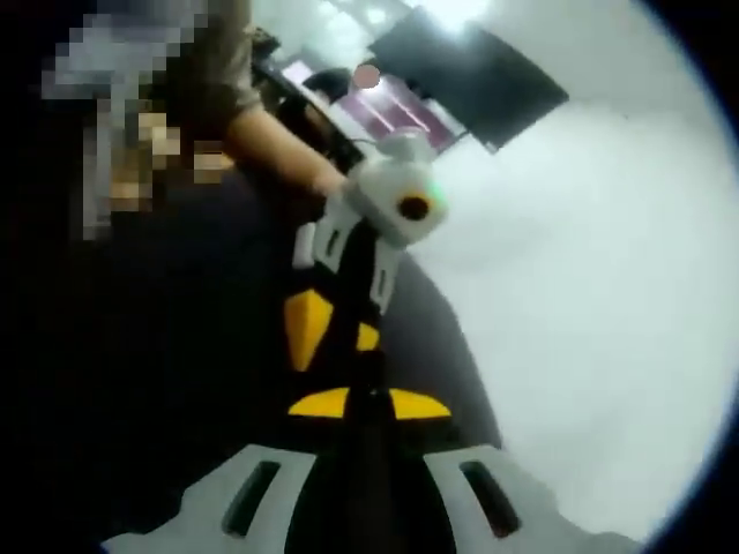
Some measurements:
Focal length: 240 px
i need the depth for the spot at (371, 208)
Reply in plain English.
7.3 inches.
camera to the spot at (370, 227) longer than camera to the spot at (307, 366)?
Yes.
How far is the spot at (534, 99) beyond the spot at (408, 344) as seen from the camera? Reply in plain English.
Close to 4.6 inches.
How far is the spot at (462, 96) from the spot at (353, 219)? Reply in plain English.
The distance is about 27.8 inches.
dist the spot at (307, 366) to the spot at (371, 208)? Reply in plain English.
Close to 4.9 inches.
